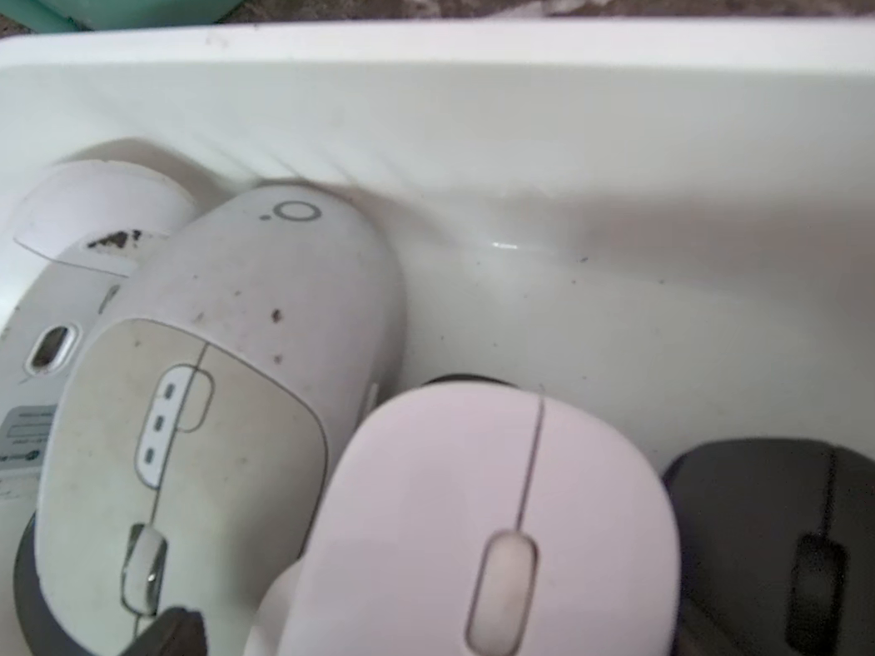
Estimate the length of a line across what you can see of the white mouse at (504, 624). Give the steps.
True size ~ 5.5 cm
Edge pixels: (295, 586), (667, 655)
Size in the image = sqrt((667 - 295)**2 + (655 - 586)**2) = 378 px
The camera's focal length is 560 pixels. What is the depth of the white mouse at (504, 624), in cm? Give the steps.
Depth = focal length * true size / size in the image = 560 * 5.5 / 378 = 8.1 cm
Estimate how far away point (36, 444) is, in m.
0.15
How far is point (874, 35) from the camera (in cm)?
6.1
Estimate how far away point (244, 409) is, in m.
0.11
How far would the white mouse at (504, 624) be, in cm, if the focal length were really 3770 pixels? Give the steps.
Depth = focal length * true size / size in the image = 3770 * 5.5 / 378 = 54.9 cm
